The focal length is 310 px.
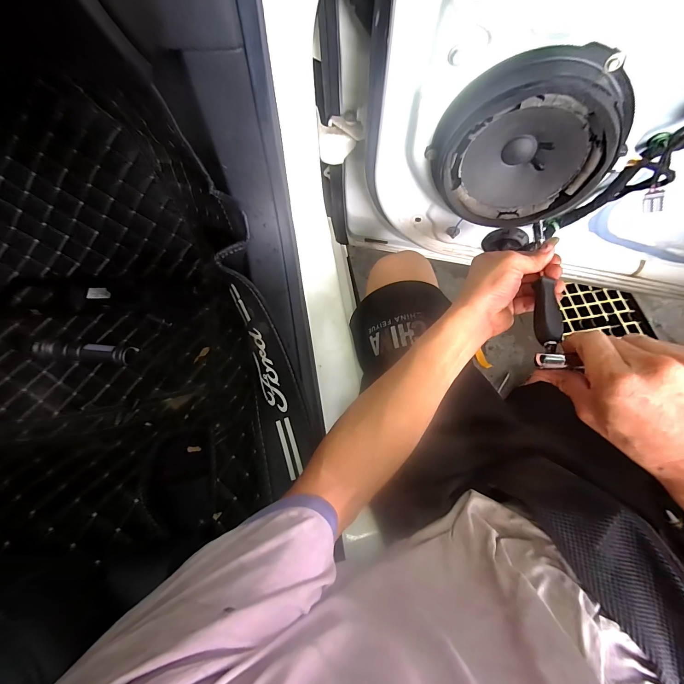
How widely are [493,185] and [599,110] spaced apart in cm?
11.1

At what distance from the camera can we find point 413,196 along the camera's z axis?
44.1cm

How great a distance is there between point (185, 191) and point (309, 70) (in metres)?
0.312

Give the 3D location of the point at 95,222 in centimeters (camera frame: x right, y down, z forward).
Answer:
(-45.7, -22.2, 58.3)

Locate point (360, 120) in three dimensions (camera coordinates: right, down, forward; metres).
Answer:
(0.024, -0.296, 0.420)

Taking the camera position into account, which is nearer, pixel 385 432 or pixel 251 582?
pixel 251 582

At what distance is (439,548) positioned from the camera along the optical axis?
346 mm

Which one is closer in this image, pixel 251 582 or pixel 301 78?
pixel 251 582

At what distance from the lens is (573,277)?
520mm

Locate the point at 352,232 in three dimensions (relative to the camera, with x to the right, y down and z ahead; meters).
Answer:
(0.021, -0.221, 0.635)

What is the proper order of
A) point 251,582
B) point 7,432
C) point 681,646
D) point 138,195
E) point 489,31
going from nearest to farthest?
point 251,582 < point 489,31 < point 681,646 < point 7,432 < point 138,195

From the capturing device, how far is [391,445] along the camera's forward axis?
1.046 ft

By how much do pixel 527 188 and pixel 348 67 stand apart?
0.278m

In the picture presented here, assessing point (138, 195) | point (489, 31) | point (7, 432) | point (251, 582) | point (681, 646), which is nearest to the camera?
point (251, 582)

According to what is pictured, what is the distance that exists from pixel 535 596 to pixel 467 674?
0.116 meters

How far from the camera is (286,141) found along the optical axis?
419mm

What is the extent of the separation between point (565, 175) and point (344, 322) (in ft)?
1.090

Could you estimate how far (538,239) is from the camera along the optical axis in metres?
0.376

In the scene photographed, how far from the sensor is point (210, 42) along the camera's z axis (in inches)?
11.23

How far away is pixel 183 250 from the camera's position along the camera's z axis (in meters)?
0.611

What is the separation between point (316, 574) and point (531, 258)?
36.4 cm

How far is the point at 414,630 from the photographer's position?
0.247 metres

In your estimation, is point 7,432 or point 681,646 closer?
point 681,646
